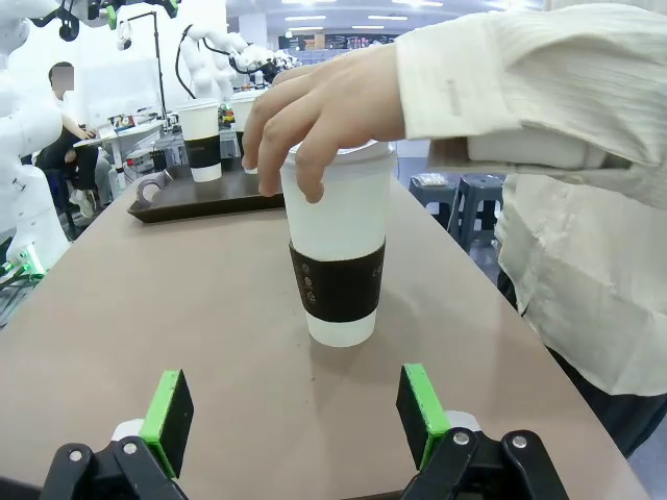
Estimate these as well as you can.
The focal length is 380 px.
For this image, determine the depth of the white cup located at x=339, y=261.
roughly 0.270 metres
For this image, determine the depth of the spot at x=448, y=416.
roughly 0.102 metres
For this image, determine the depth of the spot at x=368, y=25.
roughly 5.246 metres
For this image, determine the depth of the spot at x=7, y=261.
roughly 0.673 metres
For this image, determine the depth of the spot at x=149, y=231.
roughly 0.554 metres
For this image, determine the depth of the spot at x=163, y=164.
roughly 2.326 metres
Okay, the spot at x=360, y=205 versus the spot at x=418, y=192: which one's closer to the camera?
the spot at x=360, y=205
